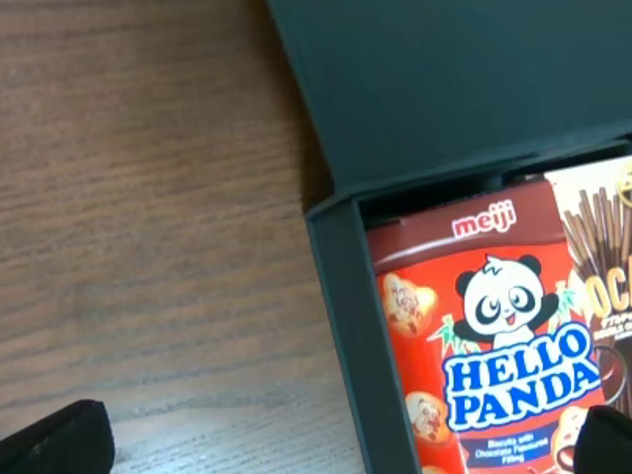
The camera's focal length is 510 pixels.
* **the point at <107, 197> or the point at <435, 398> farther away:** point at <107, 197>
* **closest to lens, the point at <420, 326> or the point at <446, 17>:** point at <420, 326>
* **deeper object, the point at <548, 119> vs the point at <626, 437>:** point at <548, 119>
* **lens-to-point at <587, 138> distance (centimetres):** 19
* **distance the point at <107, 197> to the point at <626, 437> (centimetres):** 22
